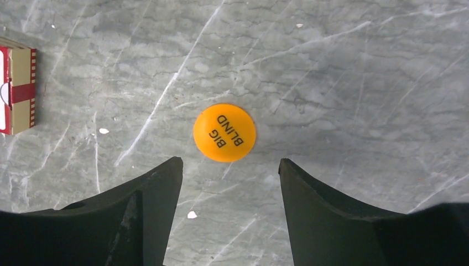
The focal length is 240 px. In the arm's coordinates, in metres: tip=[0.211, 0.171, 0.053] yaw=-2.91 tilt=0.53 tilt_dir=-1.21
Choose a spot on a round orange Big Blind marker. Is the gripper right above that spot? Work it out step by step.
Round orange Big Blind marker: pixel (223, 126)
Spot straight below the gripper: (235, 137)
Error right in the picture ≈ -0.009 m
Error up in the picture ≈ 0.009 m
Picture right, in the arm's axes = (cos(yaw), sin(yaw)) = (cos(-2.91), sin(-2.91)) = (-0.973, -0.230)
Picture up, in the arm's axes = (-sin(yaw), cos(yaw)) = (0.230, -0.973)
Move = error right × picture right + error up × picture up = -0.009 × (-0.973, -0.230) + 0.009 × (0.230, -0.973) = (0.011, -0.007) m
Target = tip + move = (0.211, 0.171) + (0.011, -0.007) = (0.222, 0.164) m
Length of the move = √(0.011² + (-0.007)²) = 0.013 m
Lined up (within 0.02 m)? 0.013 < 0.02, so yes
